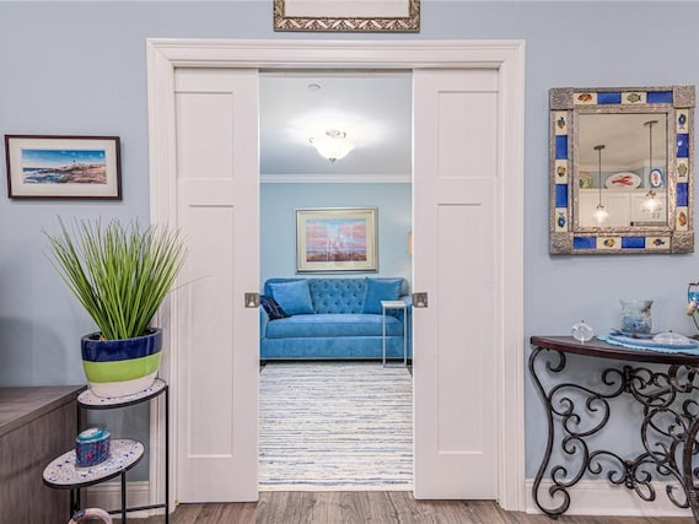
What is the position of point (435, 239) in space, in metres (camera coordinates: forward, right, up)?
(1.83, 0.41, 0.11)

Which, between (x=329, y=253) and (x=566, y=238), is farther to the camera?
(x=329, y=253)

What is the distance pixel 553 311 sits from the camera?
1788 mm

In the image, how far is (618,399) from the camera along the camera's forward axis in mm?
1775

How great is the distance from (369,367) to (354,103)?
107 inches

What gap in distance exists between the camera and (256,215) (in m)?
1.82

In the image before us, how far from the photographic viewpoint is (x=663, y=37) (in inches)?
69.5

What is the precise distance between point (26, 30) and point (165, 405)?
5.93 ft

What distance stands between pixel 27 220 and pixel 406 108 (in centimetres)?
267

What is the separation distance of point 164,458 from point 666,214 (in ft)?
8.36

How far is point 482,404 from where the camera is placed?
183 centimetres

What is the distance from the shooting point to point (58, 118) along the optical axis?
1.71 meters

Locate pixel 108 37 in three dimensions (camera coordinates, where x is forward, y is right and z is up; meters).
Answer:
(1.72, -1.09, 1.02)

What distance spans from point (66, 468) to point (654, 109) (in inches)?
109

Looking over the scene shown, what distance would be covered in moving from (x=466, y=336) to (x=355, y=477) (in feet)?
3.22

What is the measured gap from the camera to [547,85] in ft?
5.81

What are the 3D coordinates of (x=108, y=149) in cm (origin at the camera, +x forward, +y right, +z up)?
(171, -109, 51)

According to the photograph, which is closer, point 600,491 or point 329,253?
point 600,491

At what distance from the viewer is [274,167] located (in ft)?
16.6

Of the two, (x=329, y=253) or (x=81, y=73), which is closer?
(x=81, y=73)

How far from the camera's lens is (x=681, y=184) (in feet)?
5.73
